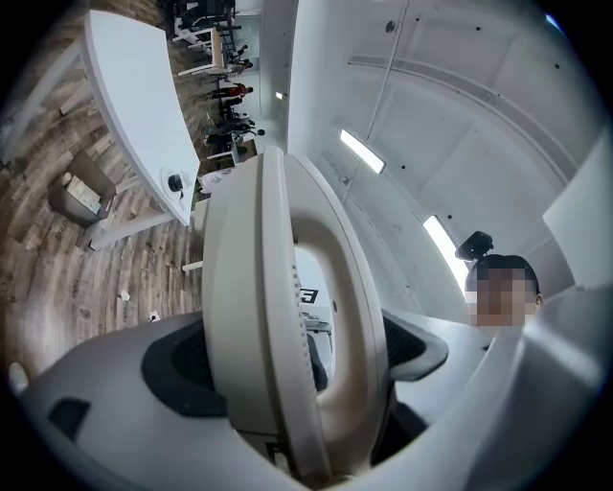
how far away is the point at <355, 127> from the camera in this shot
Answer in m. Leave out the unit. 2.36
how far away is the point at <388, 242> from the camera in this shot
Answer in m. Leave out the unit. 2.39
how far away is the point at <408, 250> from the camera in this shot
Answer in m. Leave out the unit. 2.05
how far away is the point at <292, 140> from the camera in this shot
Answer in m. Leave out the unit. 3.01
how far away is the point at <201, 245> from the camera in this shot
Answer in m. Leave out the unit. 1.97
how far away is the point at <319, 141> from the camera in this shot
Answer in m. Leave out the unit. 3.23
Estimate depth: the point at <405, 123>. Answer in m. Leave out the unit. 1.52
